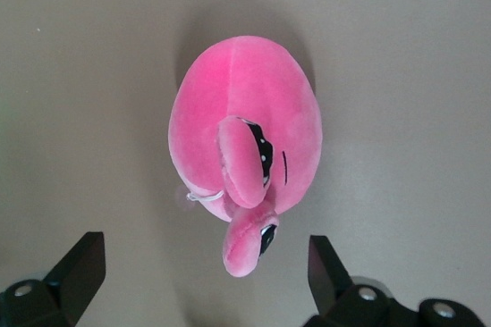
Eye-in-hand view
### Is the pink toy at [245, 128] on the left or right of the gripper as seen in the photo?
right

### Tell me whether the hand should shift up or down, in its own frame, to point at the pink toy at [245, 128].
up

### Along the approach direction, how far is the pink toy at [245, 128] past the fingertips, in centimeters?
~8.0 cm

